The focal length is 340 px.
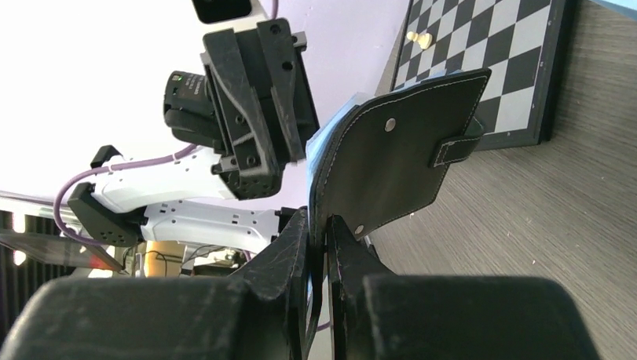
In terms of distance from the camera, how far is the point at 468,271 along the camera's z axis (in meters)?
0.32

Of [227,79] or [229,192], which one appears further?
[229,192]

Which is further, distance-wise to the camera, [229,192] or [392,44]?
[392,44]

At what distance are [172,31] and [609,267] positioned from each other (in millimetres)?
740

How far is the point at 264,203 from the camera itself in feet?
2.86

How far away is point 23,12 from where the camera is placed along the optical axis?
62.6 centimetres

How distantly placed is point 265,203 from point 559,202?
0.70 m

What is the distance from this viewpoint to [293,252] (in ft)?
0.31

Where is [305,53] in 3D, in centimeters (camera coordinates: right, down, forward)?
(-2.8, -26.4, 70.8)

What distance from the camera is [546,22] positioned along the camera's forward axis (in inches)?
10.79

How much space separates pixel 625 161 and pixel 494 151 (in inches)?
4.68

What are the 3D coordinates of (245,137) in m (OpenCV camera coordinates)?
(-0.050, -0.029, 0.236)

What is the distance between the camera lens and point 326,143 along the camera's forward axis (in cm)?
12.4

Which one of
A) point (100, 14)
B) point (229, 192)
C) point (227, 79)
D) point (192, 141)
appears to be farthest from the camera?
point (100, 14)

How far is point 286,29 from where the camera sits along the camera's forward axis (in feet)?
0.77

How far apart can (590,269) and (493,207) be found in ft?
0.33

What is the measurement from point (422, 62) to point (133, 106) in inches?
23.39

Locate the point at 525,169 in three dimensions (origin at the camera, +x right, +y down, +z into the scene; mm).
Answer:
(178, -9, 286)

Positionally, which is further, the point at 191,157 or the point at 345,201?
the point at 191,157

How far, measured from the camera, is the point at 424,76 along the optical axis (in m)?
0.46

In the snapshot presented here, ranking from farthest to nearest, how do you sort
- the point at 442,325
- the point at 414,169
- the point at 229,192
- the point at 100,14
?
the point at 100,14 > the point at 229,192 > the point at 414,169 > the point at 442,325

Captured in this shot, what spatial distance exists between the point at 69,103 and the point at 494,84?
79.2 cm

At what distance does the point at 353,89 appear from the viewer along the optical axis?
0.76m
